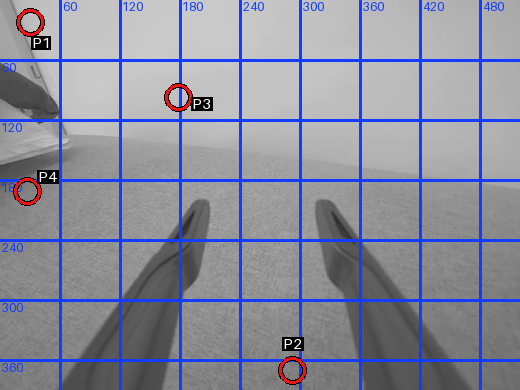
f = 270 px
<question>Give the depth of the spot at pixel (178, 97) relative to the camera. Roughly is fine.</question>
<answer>628 millimetres</answer>
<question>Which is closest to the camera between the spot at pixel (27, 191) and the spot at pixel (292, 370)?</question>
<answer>the spot at pixel (292, 370)</answer>
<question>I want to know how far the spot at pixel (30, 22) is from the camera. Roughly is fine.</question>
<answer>684 millimetres</answer>
